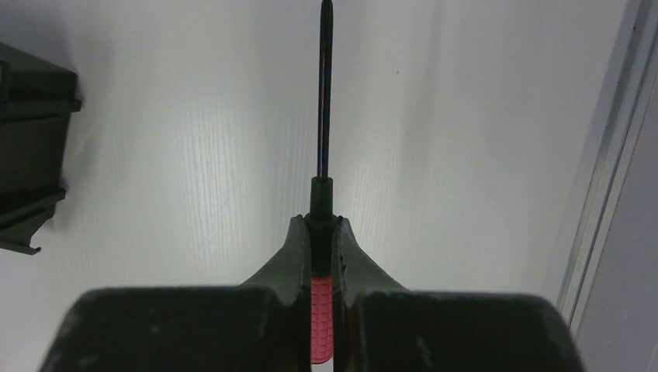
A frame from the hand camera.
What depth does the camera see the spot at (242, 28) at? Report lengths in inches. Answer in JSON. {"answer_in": 10.5}
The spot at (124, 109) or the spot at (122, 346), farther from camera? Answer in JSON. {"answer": "spot at (124, 109)"}
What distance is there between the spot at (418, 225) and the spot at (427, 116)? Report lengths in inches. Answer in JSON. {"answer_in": 4.0}
